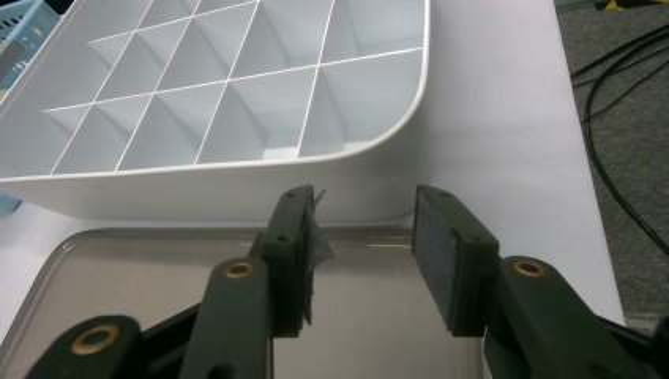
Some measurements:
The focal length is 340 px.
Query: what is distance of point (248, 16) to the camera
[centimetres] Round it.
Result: 26 cm
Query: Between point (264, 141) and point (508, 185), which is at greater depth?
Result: point (264, 141)
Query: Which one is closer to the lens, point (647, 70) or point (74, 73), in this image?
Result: point (74, 73)
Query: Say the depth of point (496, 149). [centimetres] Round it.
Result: 19 cm
